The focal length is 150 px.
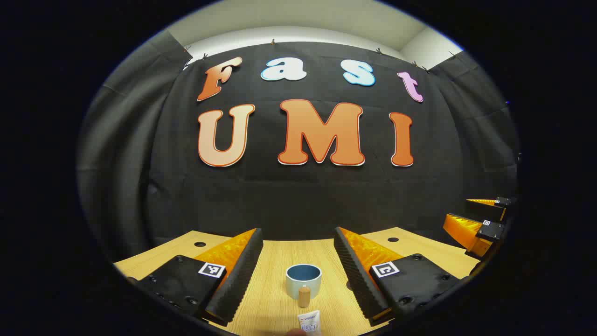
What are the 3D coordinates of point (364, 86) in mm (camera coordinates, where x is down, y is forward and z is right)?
(-523, 625, 360)

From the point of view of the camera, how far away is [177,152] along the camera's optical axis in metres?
0.585

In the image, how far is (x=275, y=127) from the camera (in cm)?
61.1

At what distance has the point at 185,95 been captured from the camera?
22.92 inches

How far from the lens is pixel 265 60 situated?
0.612 metres

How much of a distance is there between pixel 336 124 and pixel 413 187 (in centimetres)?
51.1

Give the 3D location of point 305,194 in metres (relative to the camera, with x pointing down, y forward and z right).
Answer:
(0.111, 0.612, 0.032)

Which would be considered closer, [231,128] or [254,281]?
[254,281]

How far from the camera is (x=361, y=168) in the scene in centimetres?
62.0

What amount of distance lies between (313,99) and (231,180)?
55.9 centimetres

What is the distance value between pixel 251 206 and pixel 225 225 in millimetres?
184

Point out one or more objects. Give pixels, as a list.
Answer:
- wooden desktop (275, 308)
- round blue cup (303, 278)
- soft toothpaste (309, 322)

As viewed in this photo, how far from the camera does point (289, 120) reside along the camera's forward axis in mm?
610

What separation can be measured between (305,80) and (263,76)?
0.715ft

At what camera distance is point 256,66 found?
0.611 meters

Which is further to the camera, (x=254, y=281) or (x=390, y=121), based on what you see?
(x=390, y=121)

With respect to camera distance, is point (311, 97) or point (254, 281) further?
point (311, 97)

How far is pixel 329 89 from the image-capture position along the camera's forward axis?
62.0 cm
